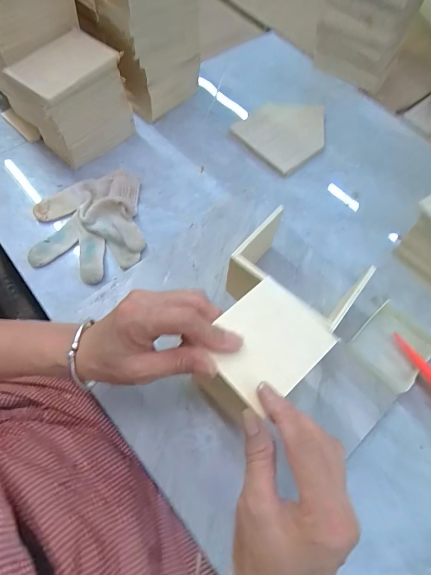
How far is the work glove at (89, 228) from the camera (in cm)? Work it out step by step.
Endpoints: (30, 249), (145, 249)
Actual size ≈ 14.1 cm
Size in pixels = 145 − 30 = 115 px
Focal length ≈ 340 px
Depth = focal length × actual size / size in pixels = 340 × 14.1 / 115 = 41.7 cm
